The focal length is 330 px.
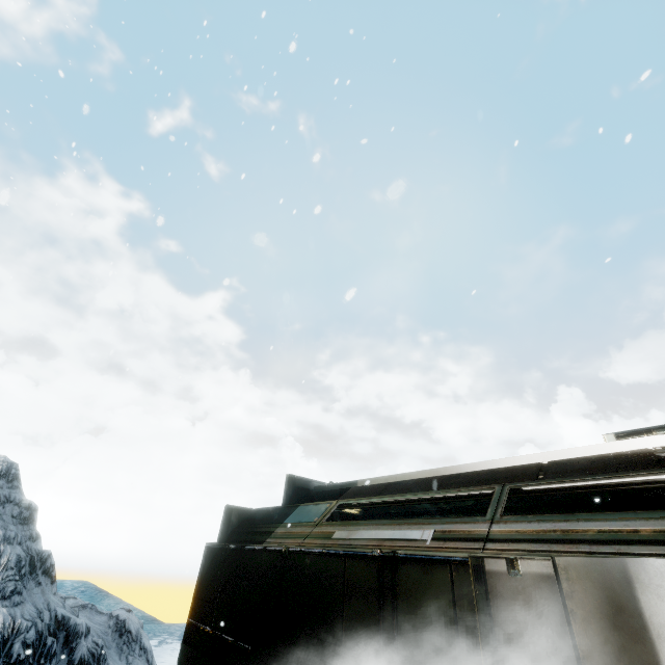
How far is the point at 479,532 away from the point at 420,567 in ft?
2.82

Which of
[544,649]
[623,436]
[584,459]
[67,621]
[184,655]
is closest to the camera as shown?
[544,649]

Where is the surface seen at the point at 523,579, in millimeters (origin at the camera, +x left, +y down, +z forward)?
(-1944, 2516, 3391)

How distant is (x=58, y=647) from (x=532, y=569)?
11354 millimetres

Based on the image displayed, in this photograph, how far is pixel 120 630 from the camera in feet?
35.3

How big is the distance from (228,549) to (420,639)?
523 centimetres

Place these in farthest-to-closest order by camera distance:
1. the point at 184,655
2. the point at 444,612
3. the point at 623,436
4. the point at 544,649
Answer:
1. the point at 623,436
2. the point at 184,655
3. the point at 444,612
4. the point at 544,649

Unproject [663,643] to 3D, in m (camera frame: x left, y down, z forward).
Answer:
(-2.20, 2.07, 2.21)

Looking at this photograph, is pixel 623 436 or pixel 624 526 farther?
pixel 623 436

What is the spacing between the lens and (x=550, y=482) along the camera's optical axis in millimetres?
4328

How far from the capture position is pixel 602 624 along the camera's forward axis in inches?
100

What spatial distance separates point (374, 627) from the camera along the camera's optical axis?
4141mm

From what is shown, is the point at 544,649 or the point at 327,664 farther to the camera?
the point at 327,664

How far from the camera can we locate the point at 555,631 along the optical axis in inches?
120

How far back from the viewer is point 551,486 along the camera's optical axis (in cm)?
466

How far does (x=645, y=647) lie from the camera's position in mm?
2281

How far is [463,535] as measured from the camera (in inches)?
167

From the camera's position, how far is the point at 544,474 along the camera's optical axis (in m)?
5.60

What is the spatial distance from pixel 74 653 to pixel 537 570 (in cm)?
1124

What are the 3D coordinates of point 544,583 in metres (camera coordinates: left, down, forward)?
(-2.07, 2.44, 3.23)

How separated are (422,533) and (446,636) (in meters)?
1.23

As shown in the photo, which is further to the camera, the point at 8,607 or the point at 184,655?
the point at 8,607

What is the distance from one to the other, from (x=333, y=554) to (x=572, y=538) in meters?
3.26
